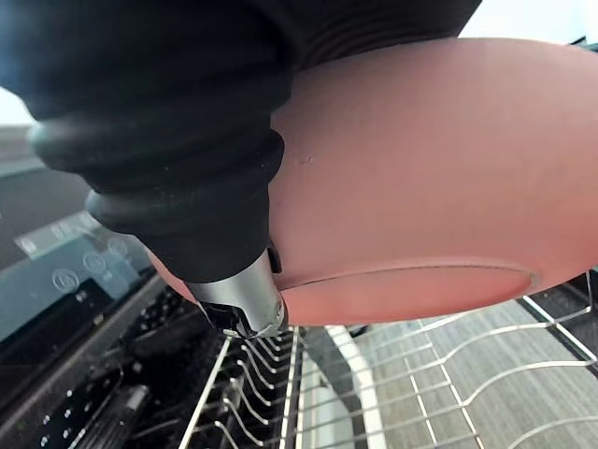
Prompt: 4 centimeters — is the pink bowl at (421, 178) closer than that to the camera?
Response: No.

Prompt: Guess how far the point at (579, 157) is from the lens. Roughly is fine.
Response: 8 centimeters.

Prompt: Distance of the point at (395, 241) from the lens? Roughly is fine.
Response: 10 centimeters.

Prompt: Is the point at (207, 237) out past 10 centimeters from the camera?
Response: No.

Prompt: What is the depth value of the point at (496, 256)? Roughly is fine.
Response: 11 centimeters.

